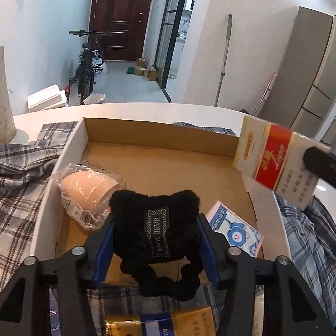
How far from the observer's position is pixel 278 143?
119 mm

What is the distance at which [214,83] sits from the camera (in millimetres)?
1346

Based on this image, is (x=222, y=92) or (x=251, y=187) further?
(x=222, y=92)

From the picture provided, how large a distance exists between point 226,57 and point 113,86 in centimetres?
164.5

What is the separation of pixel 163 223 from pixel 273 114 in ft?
6.26

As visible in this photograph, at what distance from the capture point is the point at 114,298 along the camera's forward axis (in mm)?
115

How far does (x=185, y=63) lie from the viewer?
1.35m

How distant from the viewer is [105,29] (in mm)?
2590

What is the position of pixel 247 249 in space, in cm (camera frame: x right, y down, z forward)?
(8.1, 8.0, 14.7)

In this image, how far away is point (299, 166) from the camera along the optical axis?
0.342 feet

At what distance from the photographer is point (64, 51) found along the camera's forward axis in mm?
1492

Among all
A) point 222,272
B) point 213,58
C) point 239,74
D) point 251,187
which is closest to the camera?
point 222,272

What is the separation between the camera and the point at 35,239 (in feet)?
0.31

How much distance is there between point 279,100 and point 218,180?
68.95 inches

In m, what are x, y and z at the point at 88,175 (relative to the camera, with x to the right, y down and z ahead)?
(-0.069, 0.006, 0.141)

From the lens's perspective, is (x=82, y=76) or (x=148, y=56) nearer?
(x=82, y=76)

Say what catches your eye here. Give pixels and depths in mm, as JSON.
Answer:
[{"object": "cardboard tray", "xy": [163, 135], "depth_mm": 232}, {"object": "blue-patterned box", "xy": [235, 230], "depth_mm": 160}, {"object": "black fuzzy pouch", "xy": [156, 222], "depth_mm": 101}]

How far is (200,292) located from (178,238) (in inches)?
3.56
